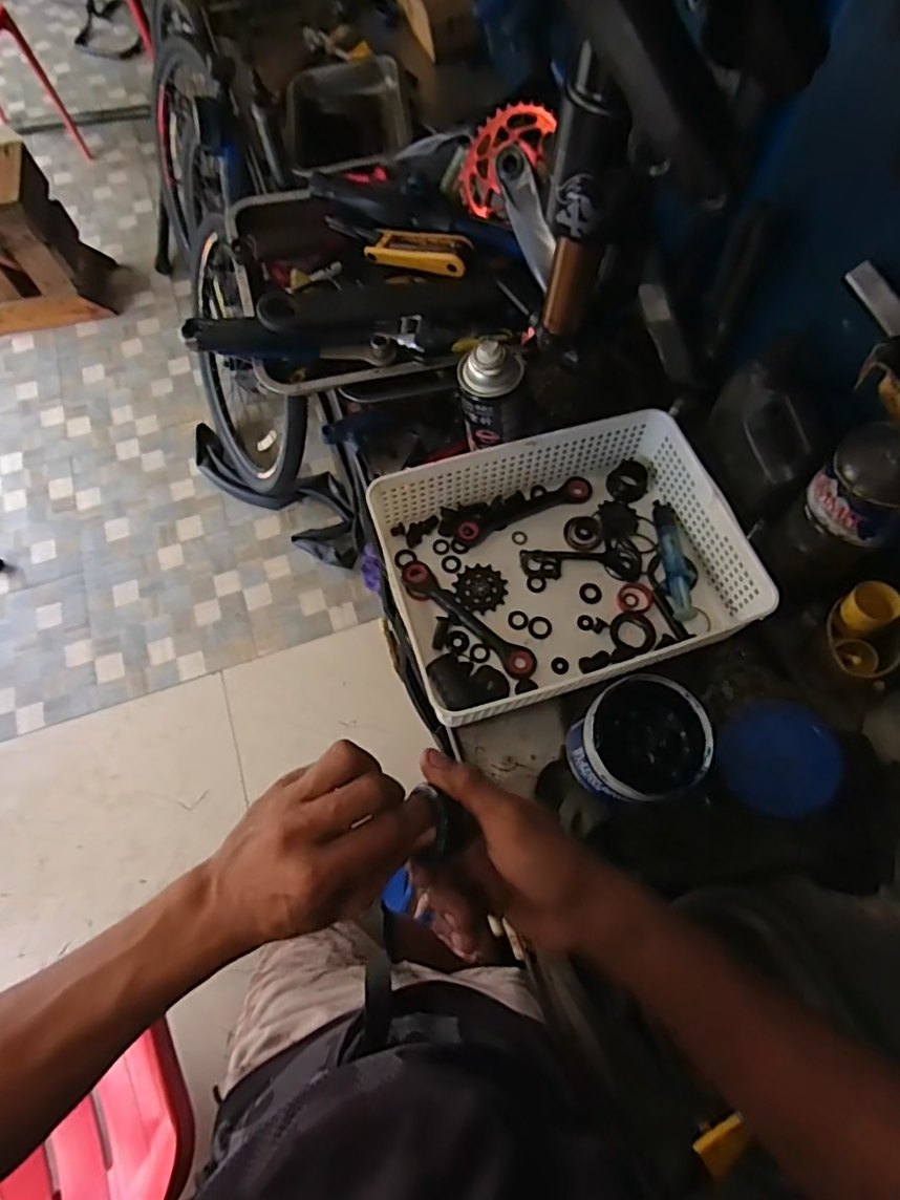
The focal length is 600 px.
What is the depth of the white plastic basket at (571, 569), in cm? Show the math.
Endpoints: (399, 617), (730, 506)
True size ~ 34.8 cm
Size in pixels = sqrt((730 - 399)**2 + (617 - 506)**2) = 349 px
Depth = focal length * true size / size in pixels = 600 * 34.8 / 349 = 59.8 cm
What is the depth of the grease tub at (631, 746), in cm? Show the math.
Endpoints: (564, 741), (714, 741)
True size ~ 13.5 cm
Size in pixels = 714 - 564 = 150 px
Depth = focal length * true size / size in pixels = 600 * 13.5 / 150 = 54.0 cm
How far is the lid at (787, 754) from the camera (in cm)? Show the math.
Endpoints: (715, 761), (844, 761)
True size ~ 12.1 cm
Size in pixels = 844 - 715 = 129 px
Depth = focal length * true size / size in pixels = 600 * 12.1 / 129 = 56.3 cm
